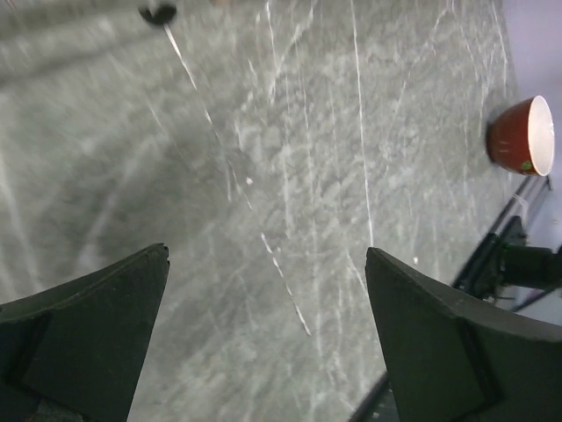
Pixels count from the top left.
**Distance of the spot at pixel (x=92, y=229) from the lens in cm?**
20.1

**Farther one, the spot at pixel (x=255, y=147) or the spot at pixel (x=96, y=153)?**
spot at pixel (x=255, y=147)

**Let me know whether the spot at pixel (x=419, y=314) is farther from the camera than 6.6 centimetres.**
yes

